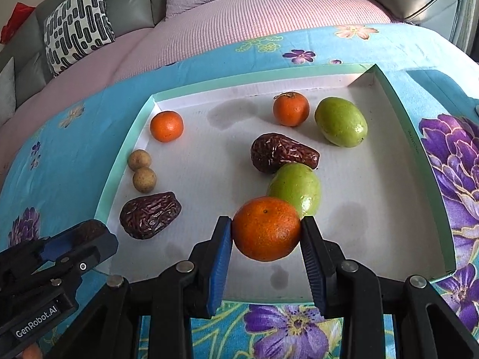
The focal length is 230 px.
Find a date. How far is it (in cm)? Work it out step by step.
Pixel: (282, 152)
Endpoints: (250, 155), (314, 149)
Size in the image = √((314 - 250)² + (155 - 149)²) = 64 px
Real size ≈ 5.2 cm
Depth = focal length · real size / size in the image = 230 · 5.2 / 64 = 18.7 cm
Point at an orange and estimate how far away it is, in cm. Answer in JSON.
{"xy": [267, 229], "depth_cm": 10.6}
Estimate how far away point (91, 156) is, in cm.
28.6
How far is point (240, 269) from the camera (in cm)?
16.1
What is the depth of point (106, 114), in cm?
34.3
